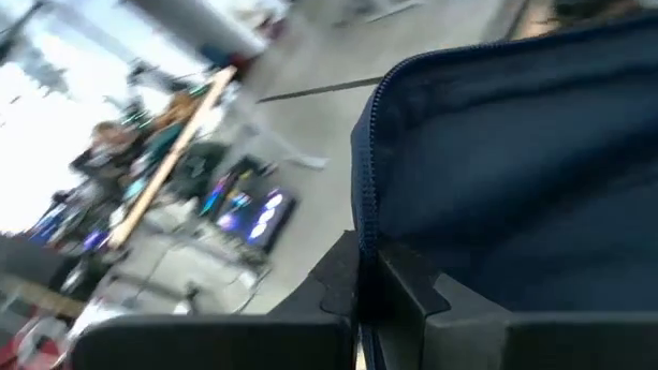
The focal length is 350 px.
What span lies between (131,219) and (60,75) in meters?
2.55

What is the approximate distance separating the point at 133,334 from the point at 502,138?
169mm

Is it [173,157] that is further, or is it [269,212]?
[269,212]

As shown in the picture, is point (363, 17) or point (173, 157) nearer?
point (173, 157)

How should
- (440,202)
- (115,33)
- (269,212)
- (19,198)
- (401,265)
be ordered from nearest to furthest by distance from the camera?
(401,265) → (440,202) → (269,212) → (19,198) → (115,33)

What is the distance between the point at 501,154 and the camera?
0.16m

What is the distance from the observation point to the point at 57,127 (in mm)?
3478

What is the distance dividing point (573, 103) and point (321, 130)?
9.407 feet

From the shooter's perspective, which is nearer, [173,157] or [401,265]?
[401,265]

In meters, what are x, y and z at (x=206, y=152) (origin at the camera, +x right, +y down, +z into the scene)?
(-0.983, -0.259, 2.814)

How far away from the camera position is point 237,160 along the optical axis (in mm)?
2966

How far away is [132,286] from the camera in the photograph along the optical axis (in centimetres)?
309.0

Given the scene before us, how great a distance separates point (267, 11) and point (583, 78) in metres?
5.13

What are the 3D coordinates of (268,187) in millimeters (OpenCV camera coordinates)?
(-495, 18, 2885)

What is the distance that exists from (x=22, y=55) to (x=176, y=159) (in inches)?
104.00

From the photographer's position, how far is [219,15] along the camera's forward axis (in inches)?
176.05

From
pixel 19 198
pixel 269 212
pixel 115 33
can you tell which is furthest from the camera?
pixel 115 33

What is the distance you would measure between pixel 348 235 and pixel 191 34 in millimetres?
5042

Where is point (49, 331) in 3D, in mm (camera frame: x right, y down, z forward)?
(-1485, 783, 1850)

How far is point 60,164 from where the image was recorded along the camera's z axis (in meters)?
3.44

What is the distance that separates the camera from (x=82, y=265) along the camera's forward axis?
7.553 feet

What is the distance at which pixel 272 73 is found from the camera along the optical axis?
458.6 centimetres

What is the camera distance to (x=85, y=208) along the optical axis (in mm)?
2766
